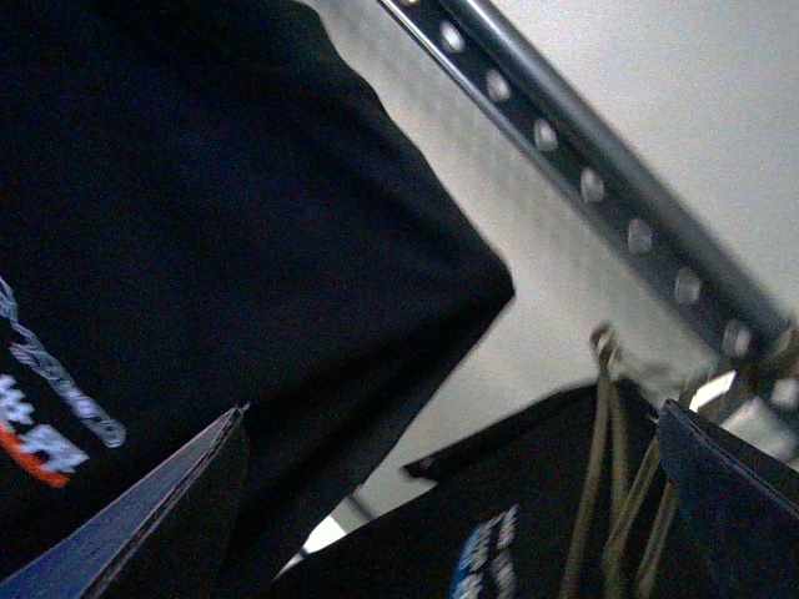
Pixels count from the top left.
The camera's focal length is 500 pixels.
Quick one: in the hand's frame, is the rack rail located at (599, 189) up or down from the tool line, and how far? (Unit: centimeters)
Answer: In the gripper frame, the vertical correction needed to align with the rack rail located at (599, 189) is 4.1 centimeters down.
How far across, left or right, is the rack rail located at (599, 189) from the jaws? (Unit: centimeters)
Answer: The lateral offset of the rack rail located at (599, 189) from the gripper fingertips is 14.1 centimeters right.
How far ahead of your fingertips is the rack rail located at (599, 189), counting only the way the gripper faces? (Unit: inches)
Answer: For the fingertips to be even with the rack rail located at (599, 189), the arm must advance 11.5 inches.
